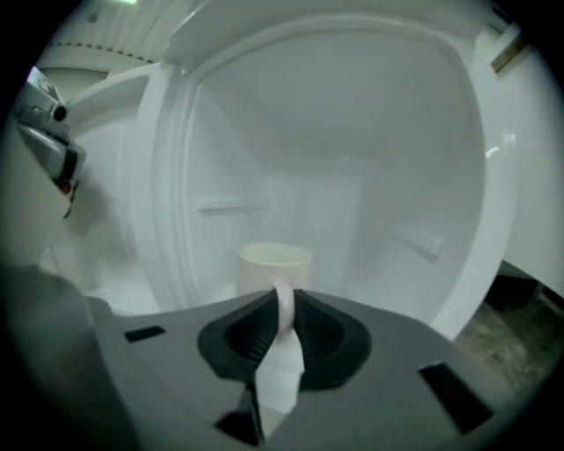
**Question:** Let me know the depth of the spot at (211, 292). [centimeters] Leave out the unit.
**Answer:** 17.5

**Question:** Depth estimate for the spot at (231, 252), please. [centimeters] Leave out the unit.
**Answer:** 20.5

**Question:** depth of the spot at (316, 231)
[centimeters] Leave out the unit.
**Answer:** 23.0

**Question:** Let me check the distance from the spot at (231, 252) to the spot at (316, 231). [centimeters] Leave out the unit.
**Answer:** 14.9

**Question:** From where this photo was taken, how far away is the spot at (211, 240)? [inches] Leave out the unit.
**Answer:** 6.5

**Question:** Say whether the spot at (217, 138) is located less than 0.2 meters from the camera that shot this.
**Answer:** Yep.

